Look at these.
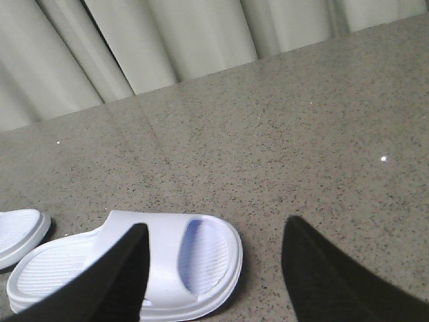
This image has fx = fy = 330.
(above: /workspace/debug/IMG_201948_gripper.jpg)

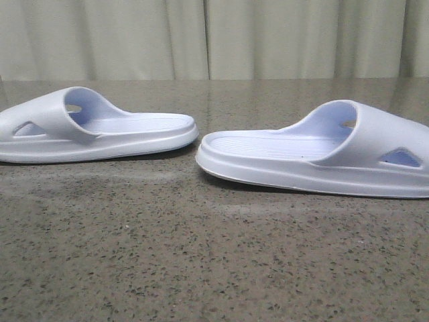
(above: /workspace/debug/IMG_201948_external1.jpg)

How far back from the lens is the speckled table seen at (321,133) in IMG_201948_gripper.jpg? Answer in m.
0.39 m
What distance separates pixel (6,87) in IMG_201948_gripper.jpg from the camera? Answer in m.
0.71 m
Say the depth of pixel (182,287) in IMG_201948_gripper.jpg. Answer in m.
0.25 m
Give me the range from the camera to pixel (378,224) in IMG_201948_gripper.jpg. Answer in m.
0.28 m
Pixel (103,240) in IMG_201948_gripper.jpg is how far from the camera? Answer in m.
0.28 m
